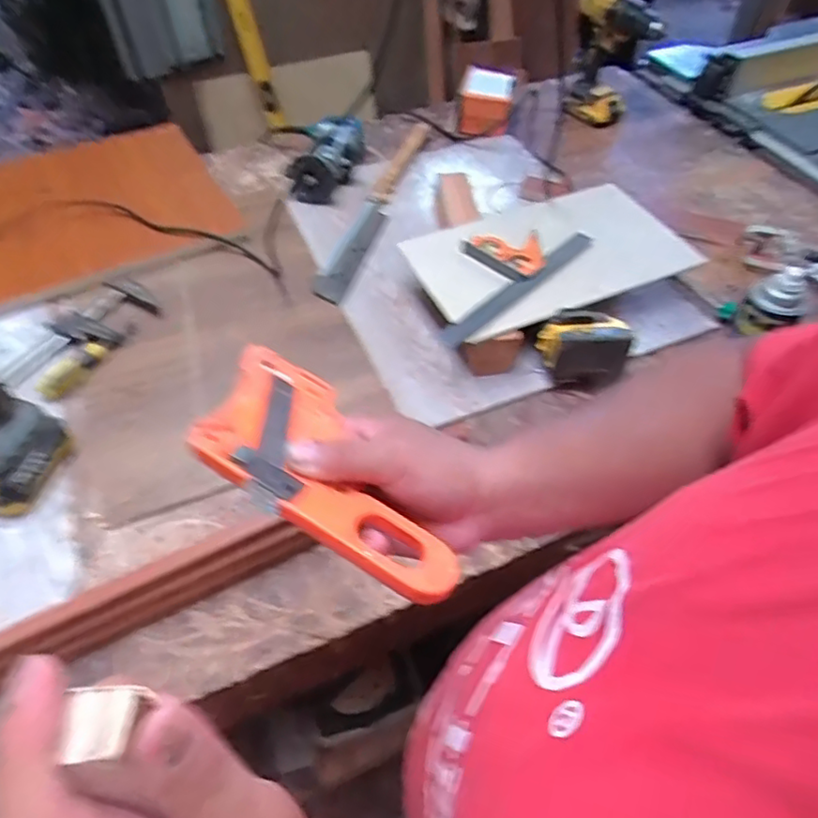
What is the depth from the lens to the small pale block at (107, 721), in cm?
18.1
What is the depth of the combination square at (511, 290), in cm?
84.2
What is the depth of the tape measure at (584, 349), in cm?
80.1
